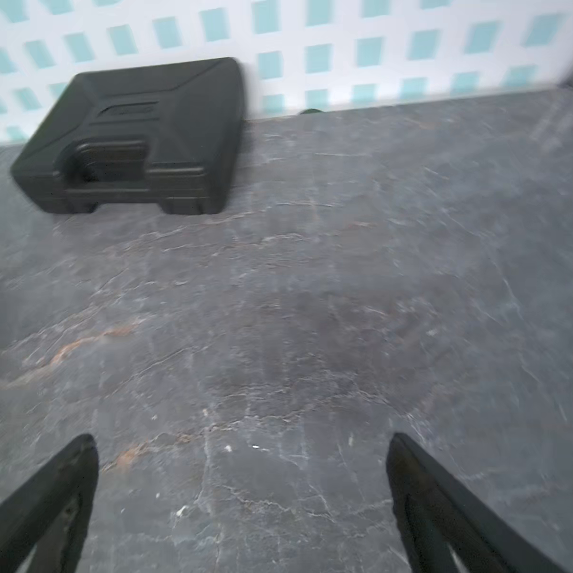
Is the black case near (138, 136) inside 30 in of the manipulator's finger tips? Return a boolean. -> true
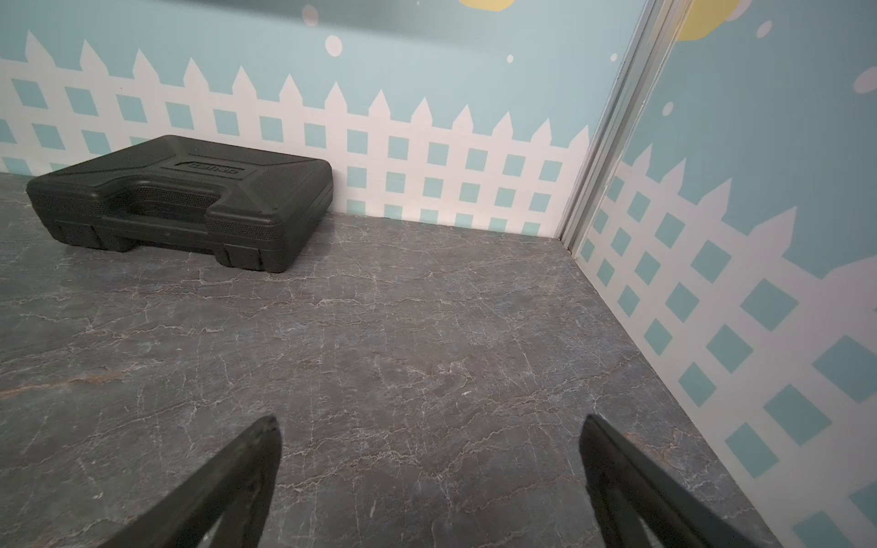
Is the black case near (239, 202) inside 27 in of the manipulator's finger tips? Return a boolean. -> true
